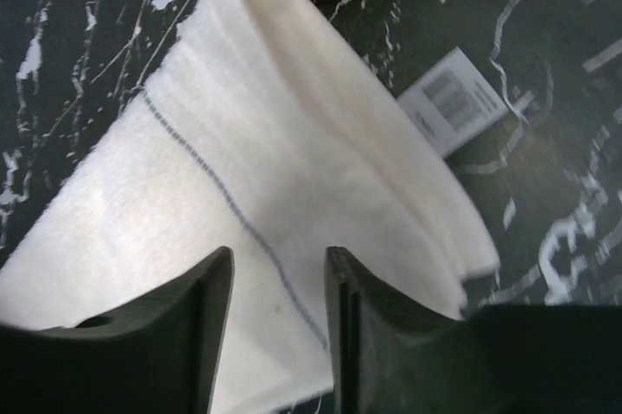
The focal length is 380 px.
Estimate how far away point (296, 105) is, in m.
0.167
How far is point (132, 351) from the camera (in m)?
0.058
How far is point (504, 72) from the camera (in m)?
0.136
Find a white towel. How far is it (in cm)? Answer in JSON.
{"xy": [263, 157], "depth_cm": 17.5}
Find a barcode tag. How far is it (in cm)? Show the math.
Pixel: (452, 103)
Edges: (427, 72), (476, 135)
Size in the image = √((476 - 427)² + (135 - 72)²) = 80 px
Physical size ≈ 3.1 cm
Depth = focal length × physical size / size in the image = 380 × 3.1 / 80 = 14.7 cm
